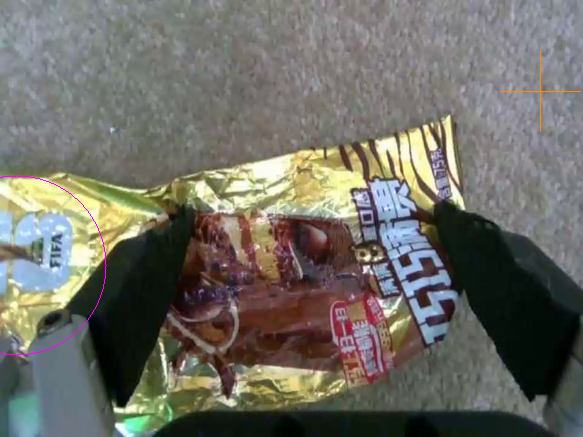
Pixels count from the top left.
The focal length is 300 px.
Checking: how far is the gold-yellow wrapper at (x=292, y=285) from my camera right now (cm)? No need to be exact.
11 centimetres
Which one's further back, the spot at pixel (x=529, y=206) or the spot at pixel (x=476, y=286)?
the spot at pixel (x=529, y=206)
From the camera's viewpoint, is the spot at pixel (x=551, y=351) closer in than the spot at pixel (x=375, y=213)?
yes
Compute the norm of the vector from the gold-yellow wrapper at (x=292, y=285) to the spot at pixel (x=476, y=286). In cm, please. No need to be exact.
6 centimetres
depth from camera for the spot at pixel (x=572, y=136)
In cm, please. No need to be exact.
13 centimetres
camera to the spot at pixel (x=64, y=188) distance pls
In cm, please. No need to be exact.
11 centimetres
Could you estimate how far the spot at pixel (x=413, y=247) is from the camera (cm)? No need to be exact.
12 centimetres
